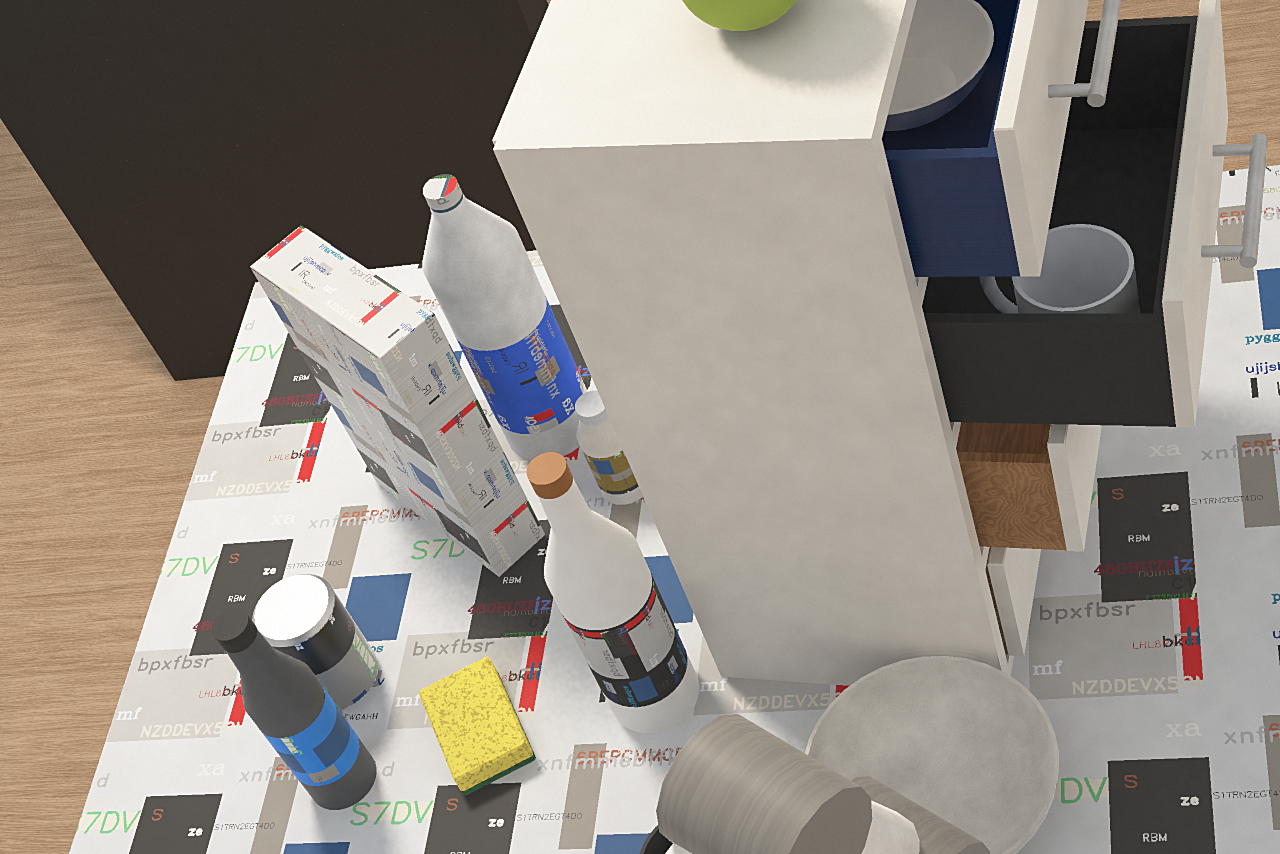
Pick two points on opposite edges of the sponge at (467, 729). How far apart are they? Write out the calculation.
Actual span ~ 6.8 cm
Opposite edges: (439, 742), (513, 709)
Span in the image = sqrt((513 - 439)**2 + (742 - 709)**2) = 81 px
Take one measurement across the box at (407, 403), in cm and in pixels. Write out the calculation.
Actual span ~ 34.7 cm
Opposite edges: (305, 228), (505, 569)
Span in the image = sqrt((505 - 305)**2 + (569 - 228)**2) = 395 px
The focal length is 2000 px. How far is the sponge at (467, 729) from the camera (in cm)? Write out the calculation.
Distance = focal length * actual span / span in the image = 2000 * 6.8 / 81 = 167.9 cm
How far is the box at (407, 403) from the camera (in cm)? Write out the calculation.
Distance = focal length * actual span / span in the image = 2000 * 34.7 / 395 = 175.7 cm
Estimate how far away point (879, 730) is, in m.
1.556
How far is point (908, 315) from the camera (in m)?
1.247
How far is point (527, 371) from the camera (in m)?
1.772
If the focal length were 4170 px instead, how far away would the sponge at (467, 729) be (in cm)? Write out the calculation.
Distance = focal length * actual span / span in the image = 4170 * 6.8 / 81 = 350.1 cm
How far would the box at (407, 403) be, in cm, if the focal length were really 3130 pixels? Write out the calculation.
Distance = focal length * actual span / span in the image = 3130 * 34.7 / 395 = 275.0 cm
